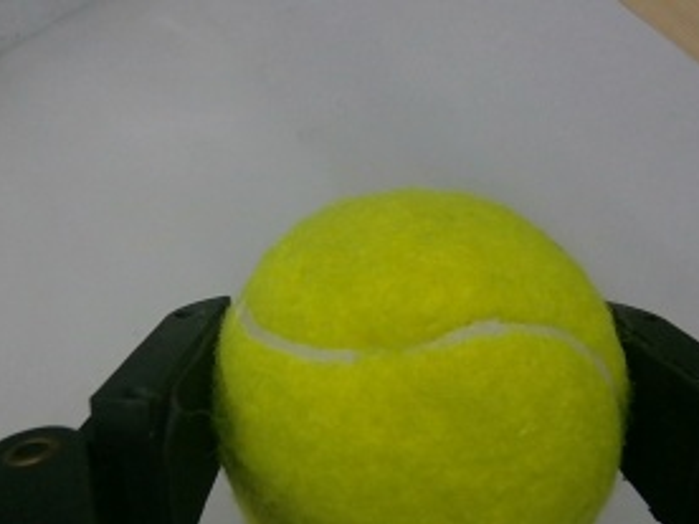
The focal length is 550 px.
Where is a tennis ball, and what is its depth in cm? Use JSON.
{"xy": [424, 373], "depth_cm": 6.7}
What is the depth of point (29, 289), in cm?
19.5
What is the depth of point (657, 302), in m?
0.189
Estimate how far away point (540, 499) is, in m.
0.069
